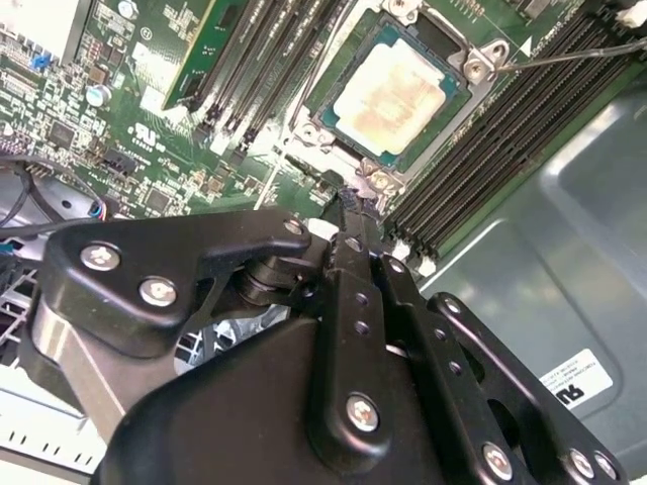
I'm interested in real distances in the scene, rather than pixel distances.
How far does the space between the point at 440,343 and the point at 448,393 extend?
1.7 cm

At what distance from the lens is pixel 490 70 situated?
0.607 feet

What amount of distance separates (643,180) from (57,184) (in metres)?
0.306

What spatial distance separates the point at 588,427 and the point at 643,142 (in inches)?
4.98

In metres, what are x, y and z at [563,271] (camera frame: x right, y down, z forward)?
(0.106, 0.013, 0.174)

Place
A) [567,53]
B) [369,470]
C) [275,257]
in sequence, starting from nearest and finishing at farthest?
[369,470] → [275,257] → [567,53]

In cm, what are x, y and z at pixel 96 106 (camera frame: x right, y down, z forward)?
(-11.5, -6.9, 20.4)

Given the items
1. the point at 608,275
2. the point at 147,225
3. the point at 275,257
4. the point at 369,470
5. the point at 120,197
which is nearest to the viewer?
the point at 369,470

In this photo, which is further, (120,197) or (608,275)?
(120,197)

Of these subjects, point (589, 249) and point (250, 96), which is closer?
point (589, 249)

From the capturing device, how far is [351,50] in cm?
18.5

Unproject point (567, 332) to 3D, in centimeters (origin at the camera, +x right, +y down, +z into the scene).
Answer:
(9.8, 3.7, 15.8)

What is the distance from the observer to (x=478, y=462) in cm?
6.3

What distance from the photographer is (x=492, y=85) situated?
0.628ft

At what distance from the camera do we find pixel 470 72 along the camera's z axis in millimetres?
185

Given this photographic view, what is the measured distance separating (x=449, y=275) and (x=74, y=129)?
0.739ft

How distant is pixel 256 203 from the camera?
23.3 centimetres

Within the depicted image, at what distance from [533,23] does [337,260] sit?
0.500 feet

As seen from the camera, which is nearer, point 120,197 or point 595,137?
point 595,137

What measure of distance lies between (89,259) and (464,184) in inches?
7.79

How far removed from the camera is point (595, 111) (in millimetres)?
199

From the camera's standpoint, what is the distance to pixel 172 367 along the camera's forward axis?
69mm

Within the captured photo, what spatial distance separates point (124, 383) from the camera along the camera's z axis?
62 millimetres
